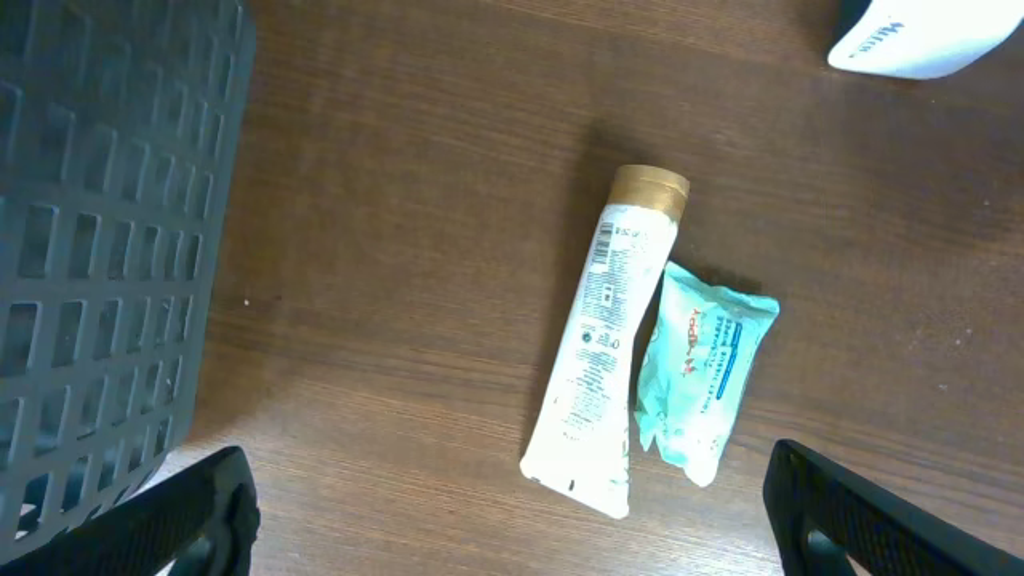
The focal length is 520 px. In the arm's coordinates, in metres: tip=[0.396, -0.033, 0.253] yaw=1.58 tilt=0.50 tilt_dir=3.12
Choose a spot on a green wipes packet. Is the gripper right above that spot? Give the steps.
Green wipes packet: at (716, 320)
Spot straight below the gripper: (507, 354)
Error right in the image ≈ 0.128 m
Error up in the image ≈ 0.024 m
Image right, in the arm's axes = (cos(yaw), sin(yaw)) = (cos(1.58), sin(1.58)) = (-0.009, 1.000)
Image up, in the arm's axes = (-sin(yaw), cos(yaw)) = (-1.000, -0.009)
Move = error right × image right + error up × image up = 0.128 × (-0.009, 1.000) + 0.024 × (-1.000, -0.009) = (-0.025, 0.128) m
Goal = tip + move = (0.396, -0.033) + (-0.025, 0.128) = (0.371, 0.095) m
Length of the move = √((-0.025)² + 0.128²) = 0.130 m
Lined up (within 0.02 m)? 0.130 ≥ 0.02, so no
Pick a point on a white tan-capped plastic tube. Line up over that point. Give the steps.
White tan-capped plastic tube: at (578, 450)
Spot straight below the gripper: (507, 354)
Error right in the image ≈ 0.044 m
Error up in the image ≈ -0.057 m
Image right, in the arm's axes = (cos(yaw), sin(yaw)) = (cos(1.58), sin(1.58)) = (-0.009, 1.000)
Image up, in the arm's axes = (-sin(yaw), cos(yaw)) = (-1.000, -0.009)
Move = error right × image right + error up × image up = 0.044 × (-0.009, 1.000) + (-0.057) × (-1.000, -0.009) = (0.057, 0.045) m
Goal = tip + move = (0.396, -0.033) + (0.057, 0.045) = (0.453, 0.012) m
Length of the move = √(0.057² + 0.045²) = 0.073 m
Lined up before moving (within 0.02 m)? 0.073 ≥ 0.02, so no
